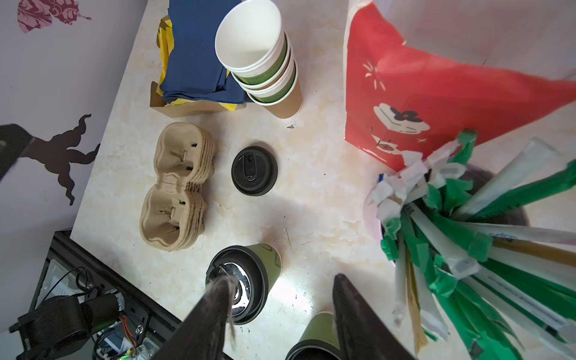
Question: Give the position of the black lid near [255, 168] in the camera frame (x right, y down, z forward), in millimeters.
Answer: (-45, -5, 369)

